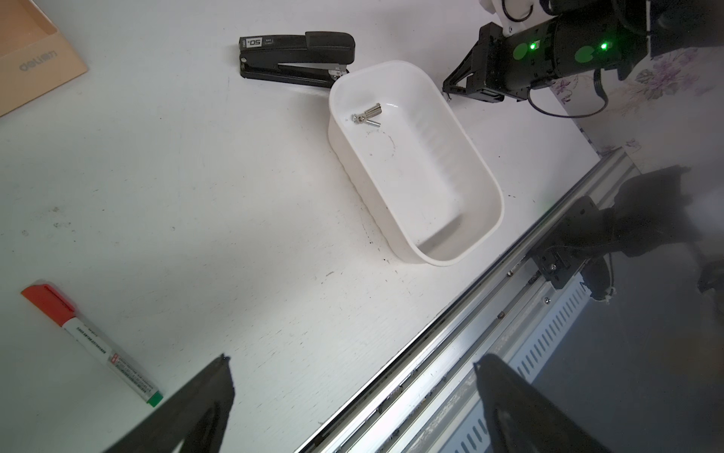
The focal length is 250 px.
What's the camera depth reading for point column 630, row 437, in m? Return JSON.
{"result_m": 0.366}
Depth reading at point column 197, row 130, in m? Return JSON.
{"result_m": 0.297}
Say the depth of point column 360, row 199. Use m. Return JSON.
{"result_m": 0.336}
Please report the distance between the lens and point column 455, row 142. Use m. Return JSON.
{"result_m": 0.355}
